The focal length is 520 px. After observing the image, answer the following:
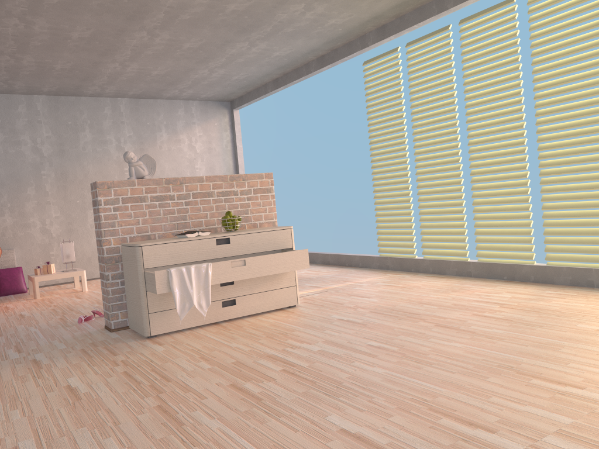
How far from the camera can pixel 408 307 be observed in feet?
11.7

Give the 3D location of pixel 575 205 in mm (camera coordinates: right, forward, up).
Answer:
(1996, 3745, 137)

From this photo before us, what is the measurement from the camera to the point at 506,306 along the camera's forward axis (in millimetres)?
3348

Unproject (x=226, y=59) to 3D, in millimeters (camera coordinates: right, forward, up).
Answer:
(-826, 5839, 1860)

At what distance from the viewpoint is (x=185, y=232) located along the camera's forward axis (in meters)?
3.65

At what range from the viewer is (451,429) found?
1690mm

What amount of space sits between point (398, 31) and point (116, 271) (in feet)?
11.2

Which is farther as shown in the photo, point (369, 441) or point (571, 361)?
point (571, 361)

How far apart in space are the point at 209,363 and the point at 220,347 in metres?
0.30

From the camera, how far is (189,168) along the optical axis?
25.5ft

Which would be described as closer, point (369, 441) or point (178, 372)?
point (369, 441)

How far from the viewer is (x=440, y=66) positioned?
4.67 meters

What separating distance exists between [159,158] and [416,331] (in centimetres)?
556

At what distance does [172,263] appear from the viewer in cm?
339

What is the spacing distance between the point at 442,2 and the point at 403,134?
1.23 meters

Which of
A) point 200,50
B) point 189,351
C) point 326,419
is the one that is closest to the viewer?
point 326,419

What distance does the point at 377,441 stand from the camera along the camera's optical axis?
1654 millimetres

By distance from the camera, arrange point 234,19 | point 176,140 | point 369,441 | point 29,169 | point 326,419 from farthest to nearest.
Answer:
point 176,140 → point 29,169 → point 234,19 → point 326,419 → point 369,441

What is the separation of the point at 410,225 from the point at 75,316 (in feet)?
10.4

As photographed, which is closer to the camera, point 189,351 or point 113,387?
point 113,387

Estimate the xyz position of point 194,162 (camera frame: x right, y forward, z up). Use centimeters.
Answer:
(-158, 782, 94)

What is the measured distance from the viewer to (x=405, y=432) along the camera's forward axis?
1.70 metres

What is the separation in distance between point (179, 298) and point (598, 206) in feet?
9.53
